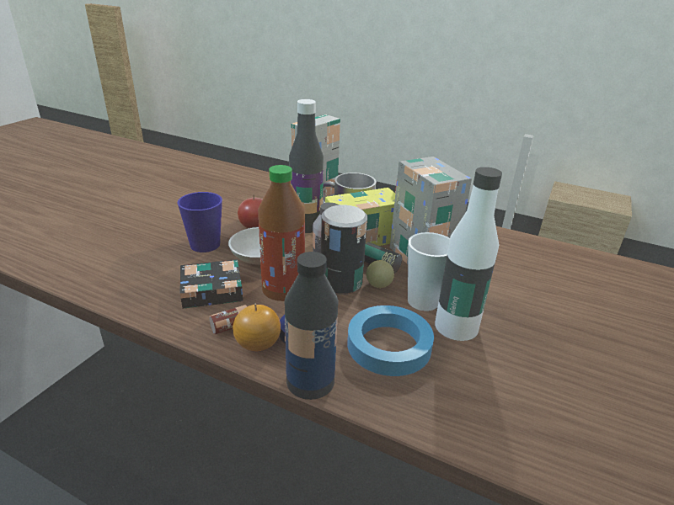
Operator: Figure out whether the ball at (380, 273) or the bottle at (311, 329) is nearer the camera.
Robot: The bottle
Operator: What's the camera's distance to the surface at (495, 503)? No need to be exact.
Robot: About 1421 mm
Operator: Estimate the distance between the camera and the box at (210, 284). No need to be exact.
Robot: About 707 mm
Operator: Distance from the ball at (380, 273) to the surface at (570, 465)? No need to be exact.
Robot: About 344 mm
Operator: In this picture, how far from the camera is the cup at (201, 220)? No need to be exact.
Robot: About 793 mm
Operator: How far back is the surface at (243, 241) relative to the surface at (339, 321), as seen by the camera? No need to be exact.
Robot: About 148 mm
Operator: which is nearer, the surface at (570, 465) or the surface at (56, 272)
Robot: The surface at (570, 465)
